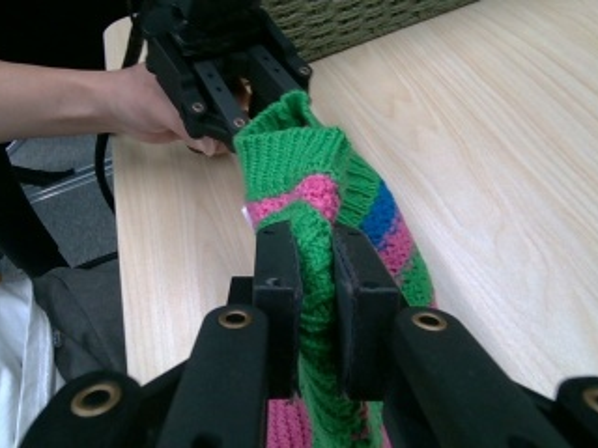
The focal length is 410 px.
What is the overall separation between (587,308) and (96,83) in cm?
34.6

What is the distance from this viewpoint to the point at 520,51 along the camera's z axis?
34.5 cm

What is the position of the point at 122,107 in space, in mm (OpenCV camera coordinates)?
(-128, -85, 284)

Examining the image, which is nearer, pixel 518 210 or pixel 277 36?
pixel 277 36

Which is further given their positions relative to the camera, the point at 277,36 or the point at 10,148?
the point at 10,148

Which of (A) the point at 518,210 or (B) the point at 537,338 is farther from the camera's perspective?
(A) the point at 518,210

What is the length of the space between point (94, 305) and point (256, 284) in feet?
1.18

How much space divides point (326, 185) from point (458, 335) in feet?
0.25

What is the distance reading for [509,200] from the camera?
26.9cm

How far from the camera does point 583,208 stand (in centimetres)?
25.8

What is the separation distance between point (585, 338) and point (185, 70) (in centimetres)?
24.9

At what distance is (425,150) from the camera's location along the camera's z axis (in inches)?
11.98

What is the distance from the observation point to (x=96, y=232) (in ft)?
3.90

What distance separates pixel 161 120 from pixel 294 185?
0.570 ft

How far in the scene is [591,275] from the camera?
0.23 metres

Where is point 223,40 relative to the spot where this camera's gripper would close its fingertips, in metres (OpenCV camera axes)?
(-0.043, -0.111, 0.115)

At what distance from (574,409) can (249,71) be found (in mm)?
229

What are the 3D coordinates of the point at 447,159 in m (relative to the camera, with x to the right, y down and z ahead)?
(0.104, -0.046, 0.296)

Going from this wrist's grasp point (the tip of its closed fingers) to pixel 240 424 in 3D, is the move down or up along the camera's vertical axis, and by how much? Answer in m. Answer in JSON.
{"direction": "down", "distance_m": 0.017}

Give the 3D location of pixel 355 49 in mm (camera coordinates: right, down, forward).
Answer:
(53, -165, 389)

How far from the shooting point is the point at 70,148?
1.42m

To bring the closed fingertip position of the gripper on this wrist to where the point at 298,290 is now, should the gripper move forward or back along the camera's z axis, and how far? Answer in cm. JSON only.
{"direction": "back", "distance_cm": 3.8}

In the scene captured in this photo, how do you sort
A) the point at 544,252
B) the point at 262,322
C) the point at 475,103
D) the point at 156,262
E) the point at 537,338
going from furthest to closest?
the point at 475,103 > the point at 156,262 > the point at 544,252 > the point at 537,338 > the point at 262,322

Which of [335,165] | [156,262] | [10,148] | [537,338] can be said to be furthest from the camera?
[10,148]

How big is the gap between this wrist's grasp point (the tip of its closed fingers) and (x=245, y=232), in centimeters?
18.3

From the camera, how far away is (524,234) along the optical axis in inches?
10.02

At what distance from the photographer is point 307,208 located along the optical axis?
12.1 centimetres
